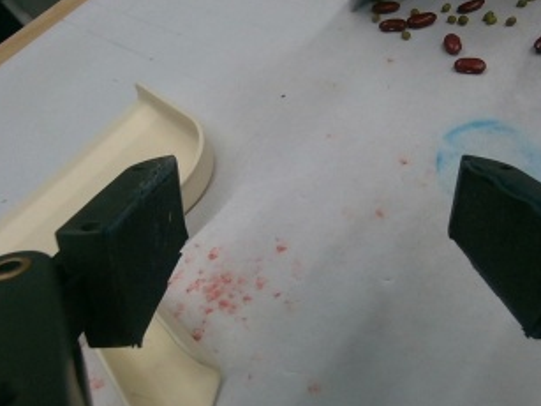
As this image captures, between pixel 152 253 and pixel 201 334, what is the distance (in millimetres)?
82

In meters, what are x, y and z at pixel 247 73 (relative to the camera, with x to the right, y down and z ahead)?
(-0.014, -0.082, 0.245)

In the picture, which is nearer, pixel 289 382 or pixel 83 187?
pixel 289 382

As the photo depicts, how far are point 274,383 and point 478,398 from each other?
0.229ft

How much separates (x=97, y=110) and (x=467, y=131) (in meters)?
0.236

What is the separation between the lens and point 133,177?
0.096 m

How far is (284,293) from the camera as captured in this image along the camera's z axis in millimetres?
159

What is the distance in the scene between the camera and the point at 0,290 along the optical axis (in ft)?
0.222

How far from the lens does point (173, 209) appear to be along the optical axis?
10.3 cm

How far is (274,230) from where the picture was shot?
0.176m

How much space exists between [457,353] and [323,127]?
0.404ft

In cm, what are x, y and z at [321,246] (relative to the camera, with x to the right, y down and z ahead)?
(2.2, 1.9, 16.5)

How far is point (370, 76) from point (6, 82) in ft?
1.001

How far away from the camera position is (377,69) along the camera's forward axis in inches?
8.32

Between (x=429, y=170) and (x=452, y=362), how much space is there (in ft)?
0.268

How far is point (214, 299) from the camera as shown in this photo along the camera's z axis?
16.7cm

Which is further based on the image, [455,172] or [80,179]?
[80,179]

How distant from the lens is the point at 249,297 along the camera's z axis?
0.163 m

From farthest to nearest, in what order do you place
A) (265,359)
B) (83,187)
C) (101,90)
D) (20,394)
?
(101,90) → (83,187) → (265,359) → (20,394)

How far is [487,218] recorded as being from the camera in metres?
0.091

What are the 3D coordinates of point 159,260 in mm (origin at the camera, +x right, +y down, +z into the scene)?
(-26, 14, 94)

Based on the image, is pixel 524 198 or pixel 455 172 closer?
pixel 524 198

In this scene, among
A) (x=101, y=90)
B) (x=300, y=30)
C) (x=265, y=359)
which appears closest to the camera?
(x=265, y=359)
